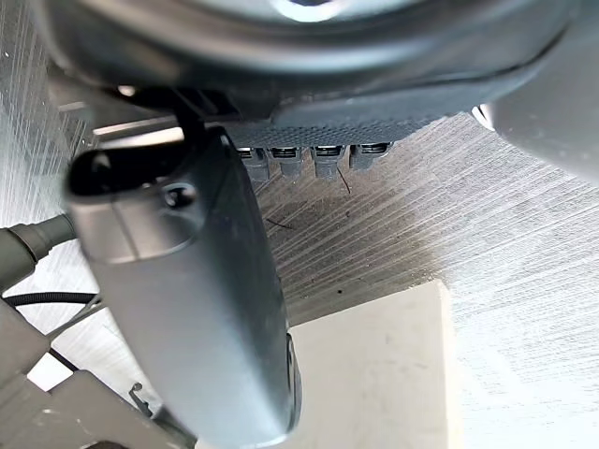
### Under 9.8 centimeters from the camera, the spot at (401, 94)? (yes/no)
yes

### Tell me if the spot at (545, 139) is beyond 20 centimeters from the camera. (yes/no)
no

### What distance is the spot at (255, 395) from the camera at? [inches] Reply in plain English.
The range from the camera to the spot at (255, 395) is 2.9 inches.

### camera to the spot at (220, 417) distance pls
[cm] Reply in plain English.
The distance between the lens and the spot at (220, 417) is 7.3 centimeters.

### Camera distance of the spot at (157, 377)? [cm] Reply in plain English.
Relative to the camera, the spot at (157, 377) sits at a depth of 6.5 centimeters.

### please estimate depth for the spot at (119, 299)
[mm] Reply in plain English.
The camera is separated from the spot at (119, 299) by 54 millimeters.

